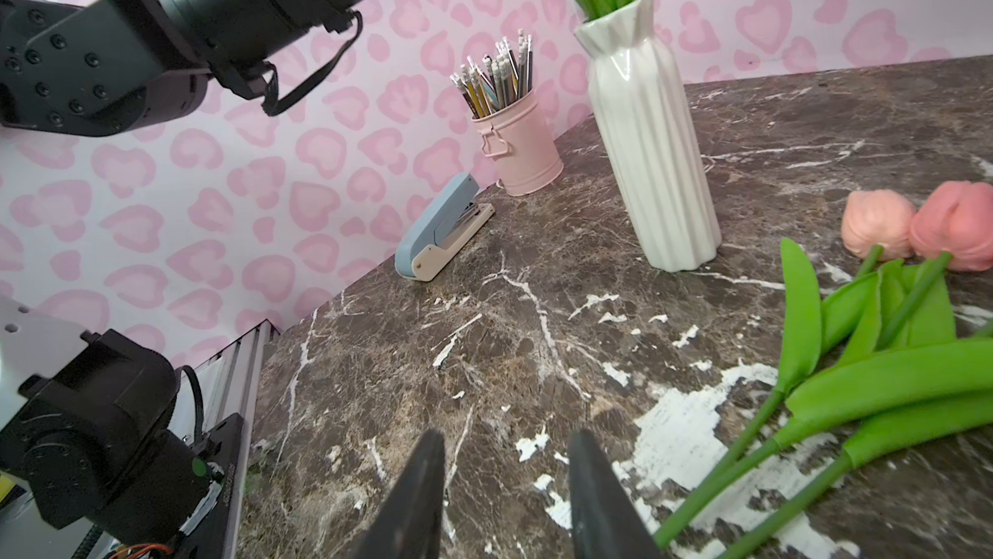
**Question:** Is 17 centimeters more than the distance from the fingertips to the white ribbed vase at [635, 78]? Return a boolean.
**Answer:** false

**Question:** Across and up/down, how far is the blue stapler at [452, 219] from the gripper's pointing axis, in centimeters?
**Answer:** 6.7 centimeters to the left; 14.3 centimeters down

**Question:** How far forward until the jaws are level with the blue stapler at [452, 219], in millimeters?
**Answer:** approx. 399 millimeters

